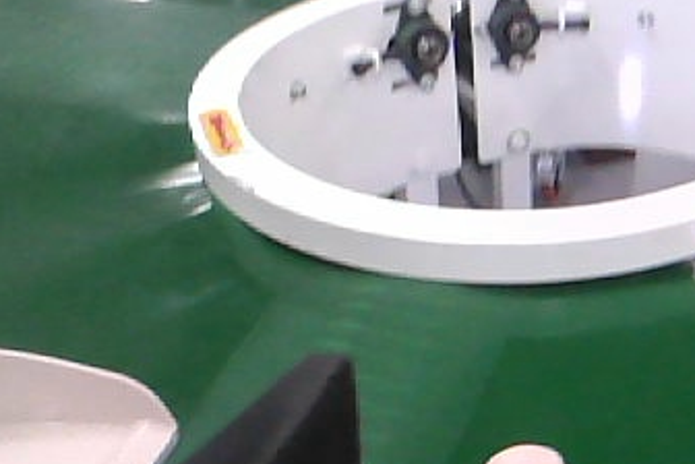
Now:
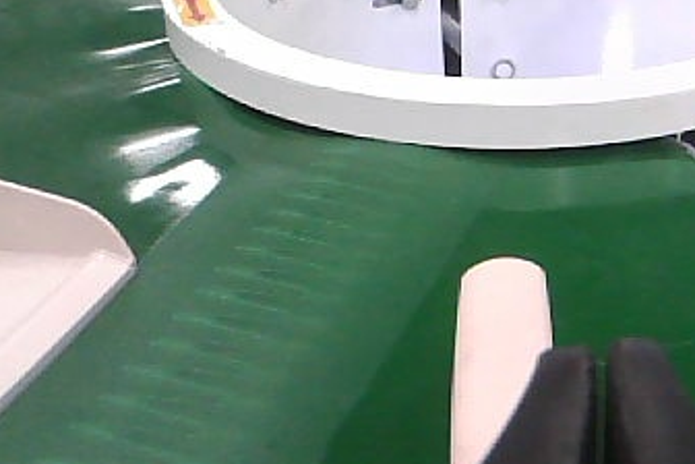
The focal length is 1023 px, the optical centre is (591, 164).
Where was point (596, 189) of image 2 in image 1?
[610, 325]
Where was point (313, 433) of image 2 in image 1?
out of view
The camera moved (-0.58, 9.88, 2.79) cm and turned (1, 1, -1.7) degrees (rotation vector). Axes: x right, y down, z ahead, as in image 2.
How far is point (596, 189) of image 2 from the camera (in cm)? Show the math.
In image 1: (610, 325)
Lens distortion: small
Corrected for the turn = (610, 325) rotated by (-1, -1, 1.7) degrees = (587, 344)
Disparity in y = 344 − 189 = 155 px
Pixels from centre = 344 − 164 = 180 px
Depth = (focal length × move down − pixels from centre × move ahead) ÷ disparity = (1023 × 9.88 − 180 × 2.79) ÷ 155 = (10107.24 − 502.2) ÷ 155 = 9605.04 ÷ 155 = 62.0 cm
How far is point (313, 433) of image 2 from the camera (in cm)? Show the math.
In image 1: out of view, so can't triangulate
Depth by eye ≈ 43.3 cm
